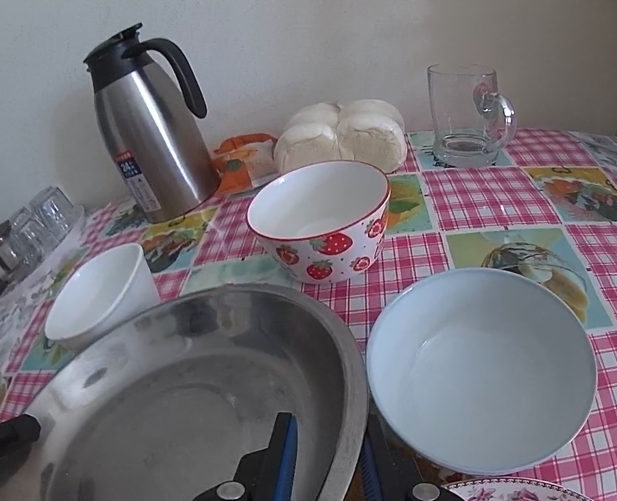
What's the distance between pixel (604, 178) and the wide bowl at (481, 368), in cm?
34.6 cm
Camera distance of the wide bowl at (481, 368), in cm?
16.8 cm
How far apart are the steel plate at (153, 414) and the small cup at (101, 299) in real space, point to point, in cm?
19.6 cm
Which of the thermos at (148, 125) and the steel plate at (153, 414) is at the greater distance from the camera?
the thermos
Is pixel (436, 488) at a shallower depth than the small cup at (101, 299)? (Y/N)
Y
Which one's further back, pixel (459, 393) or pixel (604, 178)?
pixel (604, 178)
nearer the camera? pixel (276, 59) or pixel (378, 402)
pixel (378, 402)
